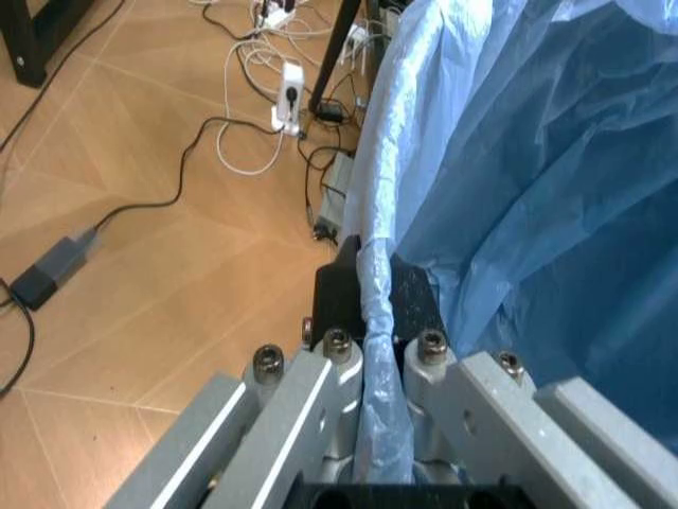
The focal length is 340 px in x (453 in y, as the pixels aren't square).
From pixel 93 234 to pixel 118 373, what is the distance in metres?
0.265

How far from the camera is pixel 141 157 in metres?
0.943

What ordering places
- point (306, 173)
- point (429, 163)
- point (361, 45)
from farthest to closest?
1. point (361, 45)
2. point (306, 173)
3. point (429, 163)

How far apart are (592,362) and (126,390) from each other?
76.3cm

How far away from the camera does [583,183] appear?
184 mm

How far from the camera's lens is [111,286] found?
2.492 ft

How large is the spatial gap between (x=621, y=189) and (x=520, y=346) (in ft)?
0.317

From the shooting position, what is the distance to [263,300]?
2.848 ft

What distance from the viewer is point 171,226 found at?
876 mm

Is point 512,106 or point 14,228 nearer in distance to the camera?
point 512,106

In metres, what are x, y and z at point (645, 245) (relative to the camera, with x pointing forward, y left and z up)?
(0.175, -0.157, 0.004)

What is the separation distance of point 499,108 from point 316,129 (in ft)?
3.700

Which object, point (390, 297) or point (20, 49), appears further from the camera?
point (20, 49)

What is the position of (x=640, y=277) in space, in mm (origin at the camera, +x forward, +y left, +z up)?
(179, -158, -8)

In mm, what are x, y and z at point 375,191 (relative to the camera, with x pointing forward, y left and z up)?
(110, -12, 16)

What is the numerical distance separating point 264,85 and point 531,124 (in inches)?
48.34

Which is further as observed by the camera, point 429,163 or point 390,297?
point 429,163

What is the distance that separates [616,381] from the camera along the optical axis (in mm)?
194

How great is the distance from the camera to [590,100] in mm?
168

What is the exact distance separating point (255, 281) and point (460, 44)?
0.802 meters

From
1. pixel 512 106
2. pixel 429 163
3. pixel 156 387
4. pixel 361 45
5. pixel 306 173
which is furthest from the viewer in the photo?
pixel 361 45

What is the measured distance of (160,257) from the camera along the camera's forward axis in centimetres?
82.9

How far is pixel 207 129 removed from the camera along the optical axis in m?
1.071
